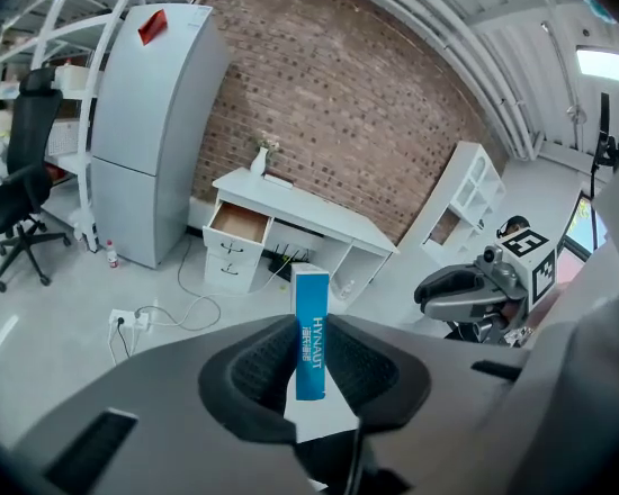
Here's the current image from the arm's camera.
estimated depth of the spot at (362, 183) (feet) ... 5
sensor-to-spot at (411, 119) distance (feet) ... 4
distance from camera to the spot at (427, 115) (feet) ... 4
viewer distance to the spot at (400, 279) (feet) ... 6
